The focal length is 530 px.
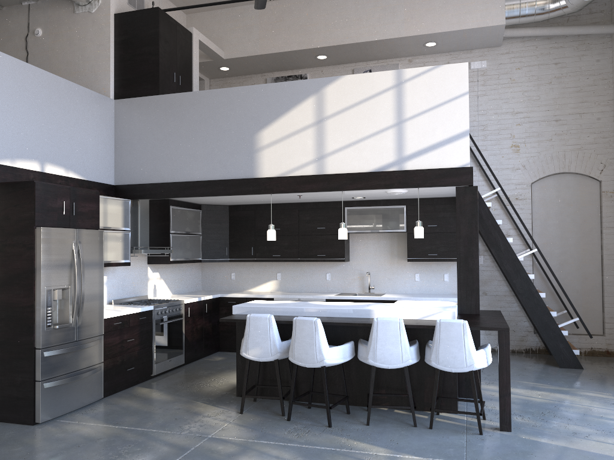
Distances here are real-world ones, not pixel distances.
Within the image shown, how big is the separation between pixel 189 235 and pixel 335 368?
140 inches

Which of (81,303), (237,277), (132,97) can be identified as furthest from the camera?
(237,277)

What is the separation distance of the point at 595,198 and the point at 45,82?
24.1 ft

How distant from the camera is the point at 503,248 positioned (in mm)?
7072

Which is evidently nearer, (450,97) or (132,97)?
(450,97)

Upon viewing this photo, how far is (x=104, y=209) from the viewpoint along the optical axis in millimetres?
6069

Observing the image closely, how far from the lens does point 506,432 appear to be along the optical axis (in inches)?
175

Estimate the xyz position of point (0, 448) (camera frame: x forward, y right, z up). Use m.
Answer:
(4.18, -2.41, -1.65)

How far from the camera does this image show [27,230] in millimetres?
4784

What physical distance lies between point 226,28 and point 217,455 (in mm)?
6722

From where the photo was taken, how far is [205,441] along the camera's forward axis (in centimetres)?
430

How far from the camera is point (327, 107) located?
5993 millimetres

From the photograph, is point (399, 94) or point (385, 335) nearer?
point (385, 335)

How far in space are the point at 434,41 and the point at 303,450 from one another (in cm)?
616

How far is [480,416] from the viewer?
4878 millimetres

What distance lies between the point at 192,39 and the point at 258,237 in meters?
3.05

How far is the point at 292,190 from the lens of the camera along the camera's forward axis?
6064mm

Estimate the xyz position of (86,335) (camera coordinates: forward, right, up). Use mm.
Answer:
(5263, -2187, -966)

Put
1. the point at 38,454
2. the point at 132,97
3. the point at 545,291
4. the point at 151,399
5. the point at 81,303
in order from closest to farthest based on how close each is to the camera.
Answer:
1. the point at 38,454
2. the point at 81,303
3. the point at 151,399
4. the point at 132,97
5. the point at 545,291

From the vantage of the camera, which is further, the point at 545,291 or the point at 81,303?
the point at 545,291

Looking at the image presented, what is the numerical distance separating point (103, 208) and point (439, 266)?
185 inches

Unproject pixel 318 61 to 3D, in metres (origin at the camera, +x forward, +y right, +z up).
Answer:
(8.64, 0.18, 2.87)

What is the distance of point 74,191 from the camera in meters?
5.23
